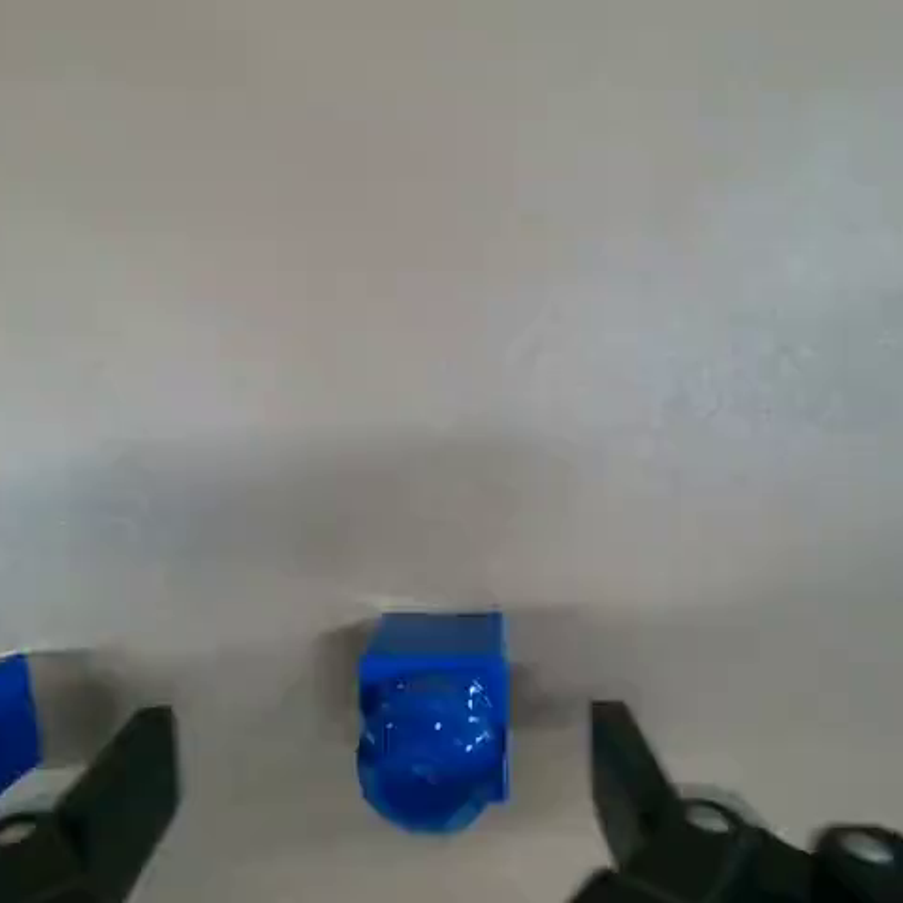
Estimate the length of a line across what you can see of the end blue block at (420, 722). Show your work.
Actual span ≈ 3.0 cm
Edge pixels: (360, 722), (508, 722)
Span in pixels = 508 - 360 = 148 px
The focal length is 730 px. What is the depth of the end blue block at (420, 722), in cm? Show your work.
Depth = focal length × actual span / span in pixels = 730 × 3.0 / 148 = 14.8 cm
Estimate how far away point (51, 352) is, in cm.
19.1
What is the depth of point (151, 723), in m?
0.13
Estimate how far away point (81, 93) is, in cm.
18.8
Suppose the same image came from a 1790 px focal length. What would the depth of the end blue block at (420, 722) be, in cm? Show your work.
Depth = focal length × actual span / span in pixels = 1790 × 3.0 / 148 = 36.3 cm
